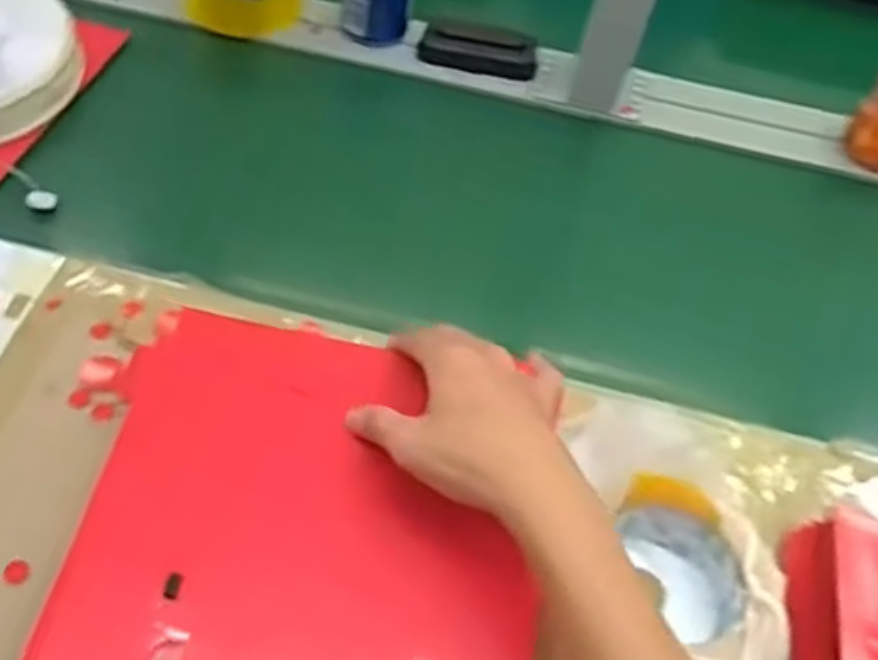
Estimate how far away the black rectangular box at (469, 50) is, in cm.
87.3
